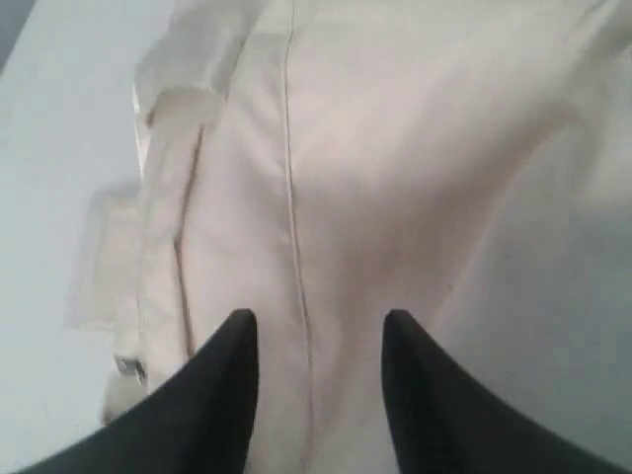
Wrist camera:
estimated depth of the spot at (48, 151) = 485 mm
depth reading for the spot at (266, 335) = 268 mm
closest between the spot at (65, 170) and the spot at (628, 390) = the spot at (628, 390)
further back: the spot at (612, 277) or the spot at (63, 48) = the spot at (63, 48)
